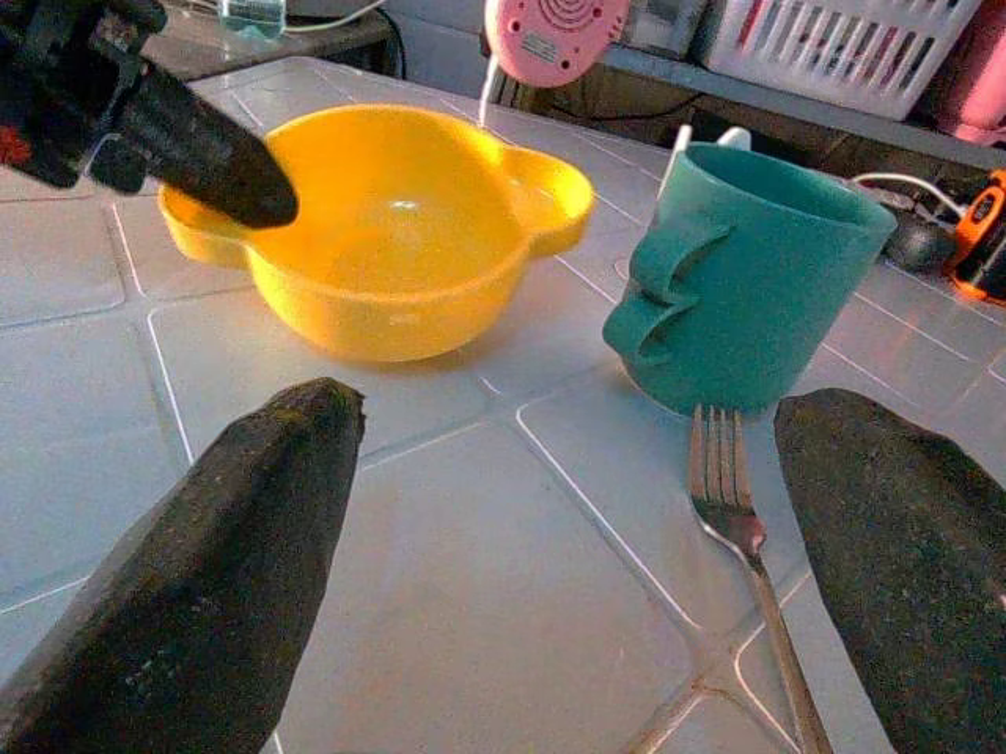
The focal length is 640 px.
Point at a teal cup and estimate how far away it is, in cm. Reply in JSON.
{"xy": [748, 263], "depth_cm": 20.8}
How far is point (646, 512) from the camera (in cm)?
20.7
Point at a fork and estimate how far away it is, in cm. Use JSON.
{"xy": [717, 464], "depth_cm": 22.9}
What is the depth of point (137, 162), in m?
0.174
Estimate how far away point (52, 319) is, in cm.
21.9
